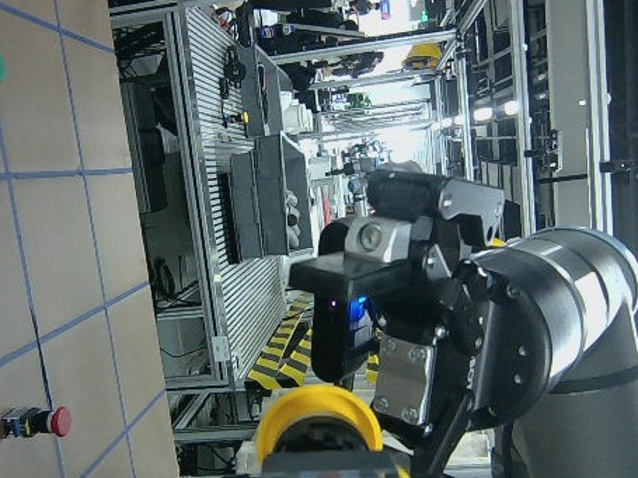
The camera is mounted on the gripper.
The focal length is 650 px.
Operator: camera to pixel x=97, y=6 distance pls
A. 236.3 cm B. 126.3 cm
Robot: B
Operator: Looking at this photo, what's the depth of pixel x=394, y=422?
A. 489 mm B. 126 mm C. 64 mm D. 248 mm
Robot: D
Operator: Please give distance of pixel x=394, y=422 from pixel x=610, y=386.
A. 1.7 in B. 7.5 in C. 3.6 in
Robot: B
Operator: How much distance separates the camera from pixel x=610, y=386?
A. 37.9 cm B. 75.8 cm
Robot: A
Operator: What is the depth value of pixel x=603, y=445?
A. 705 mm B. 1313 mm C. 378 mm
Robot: C
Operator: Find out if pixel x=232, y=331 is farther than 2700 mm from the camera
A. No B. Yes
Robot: A
